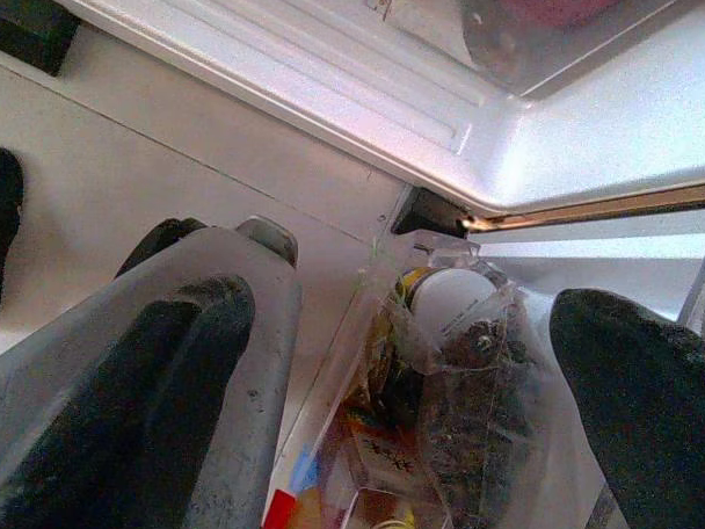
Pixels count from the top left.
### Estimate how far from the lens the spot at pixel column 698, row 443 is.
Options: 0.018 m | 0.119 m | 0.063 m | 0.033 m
0.063 m

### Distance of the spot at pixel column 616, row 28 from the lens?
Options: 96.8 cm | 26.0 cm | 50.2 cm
26.0 cm

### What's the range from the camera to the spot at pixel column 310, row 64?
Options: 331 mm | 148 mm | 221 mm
331 mm

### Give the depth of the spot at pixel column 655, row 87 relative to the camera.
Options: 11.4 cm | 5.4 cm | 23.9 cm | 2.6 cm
23.9 cm

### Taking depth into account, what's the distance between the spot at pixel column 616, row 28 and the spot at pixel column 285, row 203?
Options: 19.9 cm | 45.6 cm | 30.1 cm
30.1 cm

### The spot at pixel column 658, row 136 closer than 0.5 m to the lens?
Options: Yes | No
Yes

